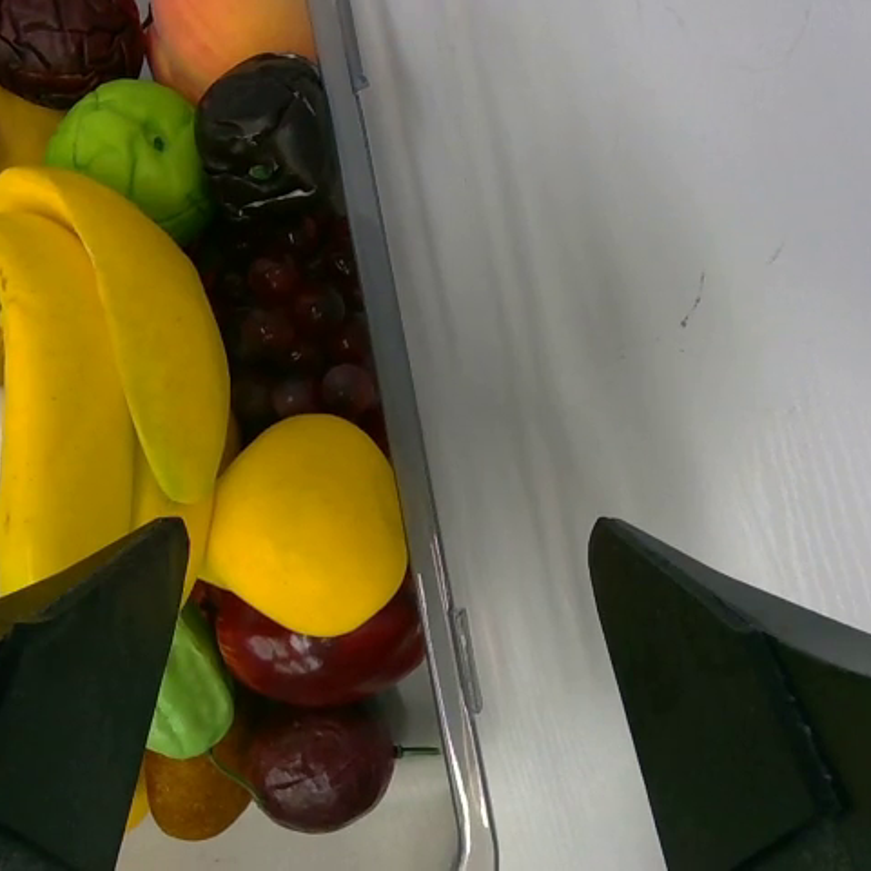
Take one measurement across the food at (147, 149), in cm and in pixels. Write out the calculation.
Actual span ≈ 5.4 cm
Opposite edges: (75, 106), (204, 184)
Span in pixels = √((204 − 75)² + (184 − 106)²) = 151 px
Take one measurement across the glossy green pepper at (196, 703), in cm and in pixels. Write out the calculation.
Actual span ≈ 4.9 cm
Opposite edges: (182, 759), (214, 637)
Span in pixels = √((214 − 182)² + (759 − 637)²) = 126 px
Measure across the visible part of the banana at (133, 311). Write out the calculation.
Actual span ≈ 10.6 cm
Opposite edges: (40, 168), (222, 447)
Span in pixels = √((222 − 40)² + (447 − 168)²) = 333 px
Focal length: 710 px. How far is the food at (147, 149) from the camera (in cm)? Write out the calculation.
Distance = focal length × actual span / span in pixels = 710 × 5.4 / 151 = 25.4 cm
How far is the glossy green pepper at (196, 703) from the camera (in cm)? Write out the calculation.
Distance = focal length × actual span / span in pixels = 710 × 4.9 / 126 = 27.6 cm
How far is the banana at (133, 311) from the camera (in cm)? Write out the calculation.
Distance = focal length × actual span / span in pixels = 710 × 10.6 / 333 = 22.6 cm
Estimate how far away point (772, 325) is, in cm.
28.9
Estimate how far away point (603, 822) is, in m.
0.312
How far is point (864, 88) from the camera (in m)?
0.277
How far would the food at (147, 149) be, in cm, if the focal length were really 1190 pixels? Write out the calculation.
Distance = focal length × actual span / span in pixels = 1190 × 5.4 / 151 = 42.6 cm
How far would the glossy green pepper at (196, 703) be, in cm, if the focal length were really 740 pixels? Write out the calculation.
Distance = focal length × actual span / span in pixels = 740 × 4.9 / 126 = 28.8 cm
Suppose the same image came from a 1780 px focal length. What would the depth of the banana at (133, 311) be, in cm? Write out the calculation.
Distance = focal length × actual span / span in pixels = 1780 × 10.6 / 333 = 56.7 cm
